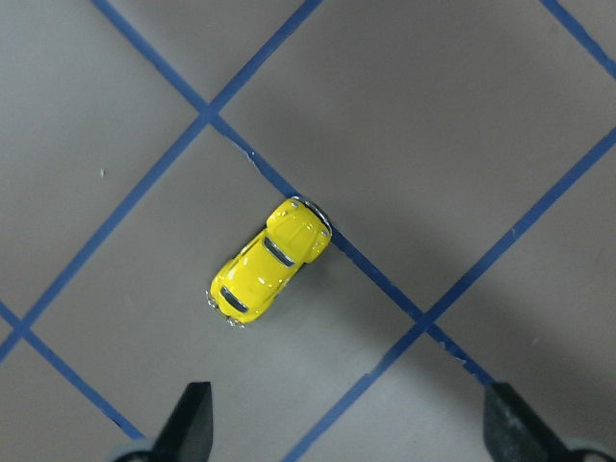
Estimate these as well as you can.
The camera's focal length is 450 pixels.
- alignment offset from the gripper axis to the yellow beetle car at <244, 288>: Left: 5.8 cm, up: 0.4 cm
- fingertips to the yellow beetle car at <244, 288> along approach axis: 14.8 cm
